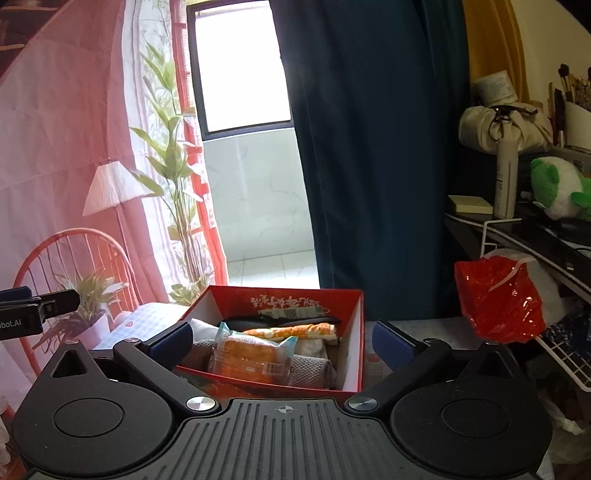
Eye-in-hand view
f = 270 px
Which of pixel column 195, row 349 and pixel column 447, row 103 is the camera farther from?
pixel column 447, row 103
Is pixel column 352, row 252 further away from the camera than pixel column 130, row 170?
nope
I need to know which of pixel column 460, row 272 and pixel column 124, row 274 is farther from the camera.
pixel column 124, row 274
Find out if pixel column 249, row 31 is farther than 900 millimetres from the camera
yep
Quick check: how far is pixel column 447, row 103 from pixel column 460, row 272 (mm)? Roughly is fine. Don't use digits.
four hundred six millimetres
